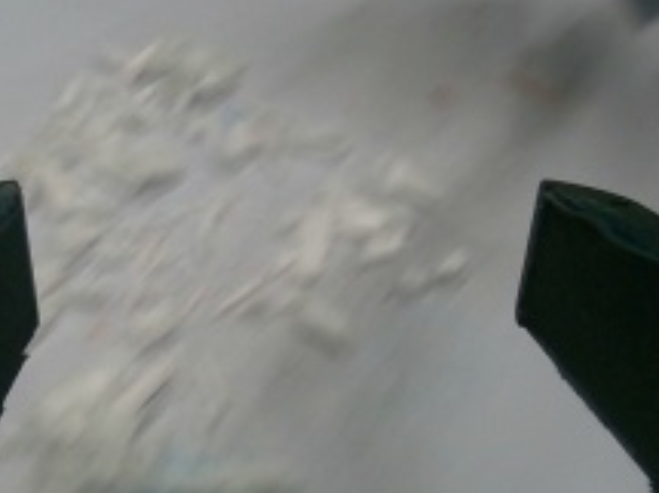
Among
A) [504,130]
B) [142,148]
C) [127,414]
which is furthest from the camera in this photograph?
[504,130]

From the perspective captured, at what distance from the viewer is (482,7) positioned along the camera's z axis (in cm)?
41.3

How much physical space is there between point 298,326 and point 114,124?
15.4cm

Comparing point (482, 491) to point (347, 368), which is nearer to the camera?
point (482, 491)

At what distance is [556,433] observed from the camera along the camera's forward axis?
21.1 cm

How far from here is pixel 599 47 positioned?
383 mm

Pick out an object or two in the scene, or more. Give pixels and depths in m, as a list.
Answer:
- scraps (206, 246): 0.258 m

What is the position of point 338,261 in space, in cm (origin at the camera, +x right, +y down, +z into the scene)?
(0.3, 0.6, 25.6)

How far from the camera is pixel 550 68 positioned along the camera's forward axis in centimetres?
36.6

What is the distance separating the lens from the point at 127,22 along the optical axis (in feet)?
1.280

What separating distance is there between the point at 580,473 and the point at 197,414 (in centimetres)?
11.5

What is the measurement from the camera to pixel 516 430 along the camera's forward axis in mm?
211

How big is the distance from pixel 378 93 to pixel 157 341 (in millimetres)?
182

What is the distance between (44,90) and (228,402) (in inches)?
8.59

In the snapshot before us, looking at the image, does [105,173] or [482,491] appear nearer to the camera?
[482,491]

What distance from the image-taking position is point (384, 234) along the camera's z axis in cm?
26.8

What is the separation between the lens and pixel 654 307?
83 millimetres

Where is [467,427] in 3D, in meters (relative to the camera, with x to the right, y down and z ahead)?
(0.042, 0.056, 0.210)
